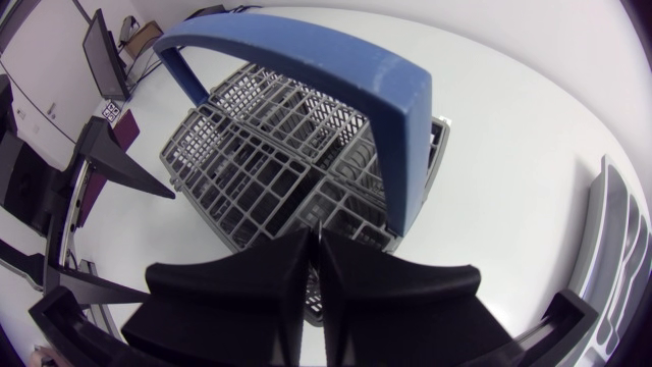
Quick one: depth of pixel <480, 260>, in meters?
~0.185 meters

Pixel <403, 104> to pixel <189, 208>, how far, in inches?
~13.5 inches

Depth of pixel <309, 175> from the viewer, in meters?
~0.144 meters

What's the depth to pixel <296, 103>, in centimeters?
~18.4 centimeters

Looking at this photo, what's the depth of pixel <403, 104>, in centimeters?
~4.4 centimeters

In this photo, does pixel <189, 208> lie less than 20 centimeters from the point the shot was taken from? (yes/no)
no

